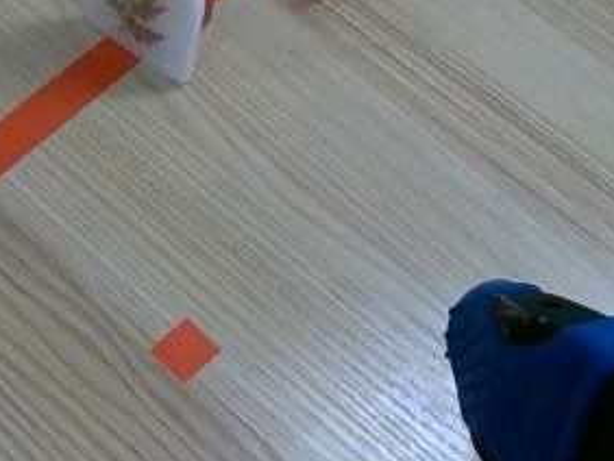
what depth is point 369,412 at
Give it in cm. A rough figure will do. 33 cm.
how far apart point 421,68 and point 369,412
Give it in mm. 166 mm.
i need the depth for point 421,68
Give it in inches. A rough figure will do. 16 in.
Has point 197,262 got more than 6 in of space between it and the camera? Yes.
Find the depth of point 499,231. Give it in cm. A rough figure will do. 38 cm.
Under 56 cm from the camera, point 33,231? Yes.
